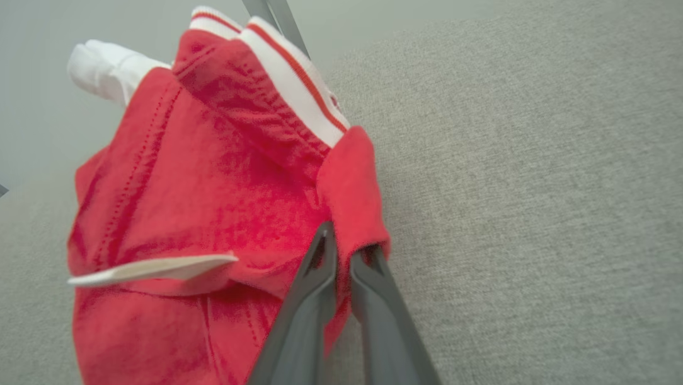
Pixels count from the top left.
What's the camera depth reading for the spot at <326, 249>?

88 millimeters

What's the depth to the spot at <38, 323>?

197 millimeters

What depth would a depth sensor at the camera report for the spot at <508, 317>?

113 millimeters

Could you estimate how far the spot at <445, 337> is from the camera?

115 millimeters

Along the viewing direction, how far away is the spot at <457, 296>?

123 millimeters

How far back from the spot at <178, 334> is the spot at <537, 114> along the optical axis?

57 millimeters

